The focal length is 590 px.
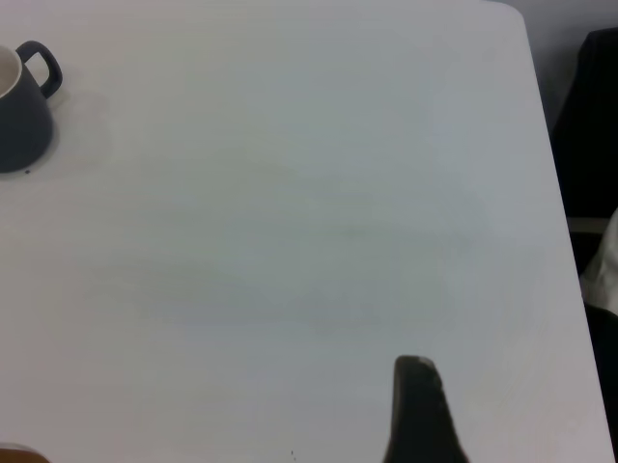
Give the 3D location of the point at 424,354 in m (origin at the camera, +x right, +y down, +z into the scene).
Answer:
(0.099, 0.098, 0.486)

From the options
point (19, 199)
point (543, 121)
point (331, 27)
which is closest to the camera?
point (19, 199)

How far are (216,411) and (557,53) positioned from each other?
2.310 feet

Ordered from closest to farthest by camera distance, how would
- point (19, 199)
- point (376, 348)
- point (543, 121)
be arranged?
point (376, 348), point (19, 199), point (543, 121)

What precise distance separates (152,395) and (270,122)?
0.958 ft

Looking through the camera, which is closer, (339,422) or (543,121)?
(339,422)

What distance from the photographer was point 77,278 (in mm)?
498

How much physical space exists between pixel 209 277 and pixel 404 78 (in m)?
0.31

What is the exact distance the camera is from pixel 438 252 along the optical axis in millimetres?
535

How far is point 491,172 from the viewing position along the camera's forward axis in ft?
1.92

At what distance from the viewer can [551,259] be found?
1.768 ft

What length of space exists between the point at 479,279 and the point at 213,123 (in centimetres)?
29.7

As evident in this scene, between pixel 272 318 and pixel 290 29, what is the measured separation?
352 mm

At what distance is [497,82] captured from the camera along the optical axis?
0.65m

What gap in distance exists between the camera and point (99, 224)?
0.53 metres

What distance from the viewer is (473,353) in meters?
0.49

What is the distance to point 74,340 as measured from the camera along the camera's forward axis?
472mm

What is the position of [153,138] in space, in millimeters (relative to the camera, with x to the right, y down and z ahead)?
(-148, -96, 577)

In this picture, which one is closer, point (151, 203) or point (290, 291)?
point (290, 291)

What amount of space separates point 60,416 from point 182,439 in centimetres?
9.3

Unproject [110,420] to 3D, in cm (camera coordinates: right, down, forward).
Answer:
(-14.4, 13.8, 44.3)

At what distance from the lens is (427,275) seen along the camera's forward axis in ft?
1.71
